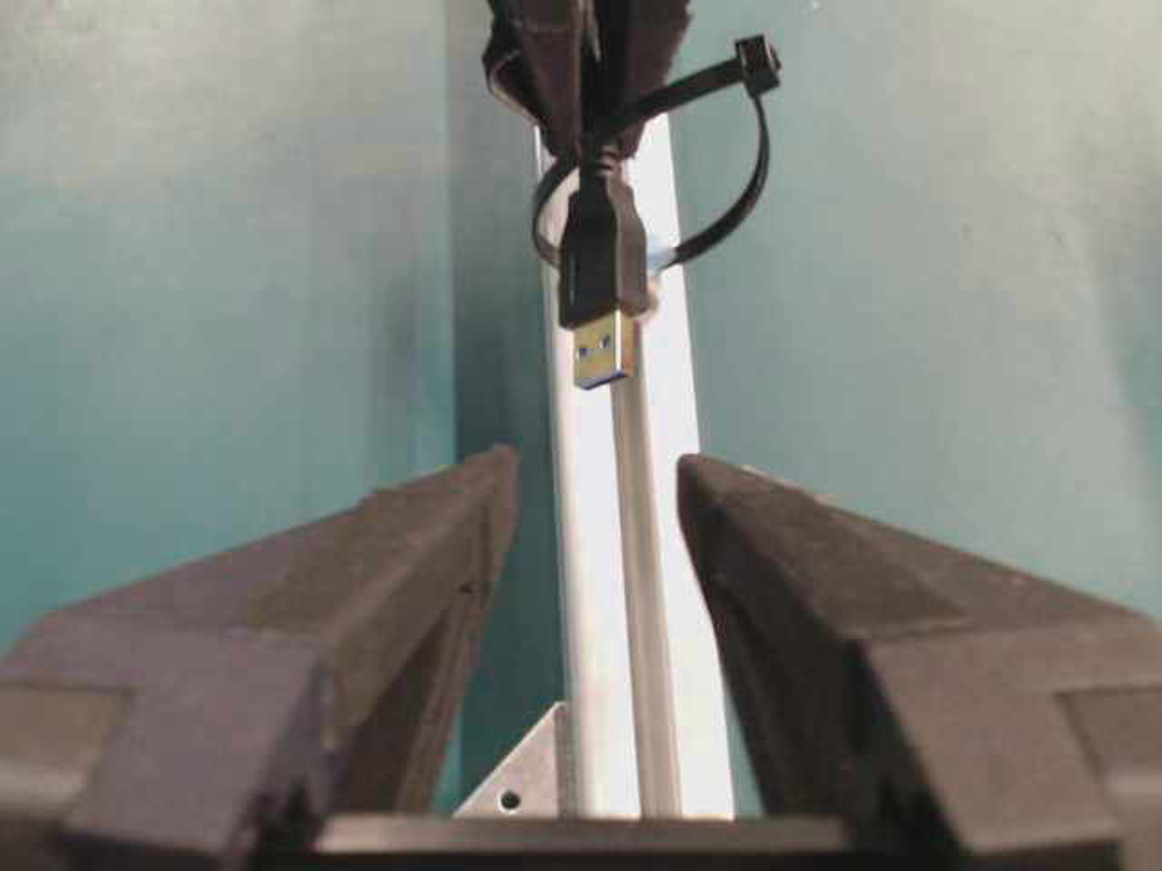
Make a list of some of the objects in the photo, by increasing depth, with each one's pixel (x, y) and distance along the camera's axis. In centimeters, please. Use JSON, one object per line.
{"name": "black zip tie", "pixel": [756, 66], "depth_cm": 18.5}
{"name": "black USB connector", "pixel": [603, 283], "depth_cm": 20.9}

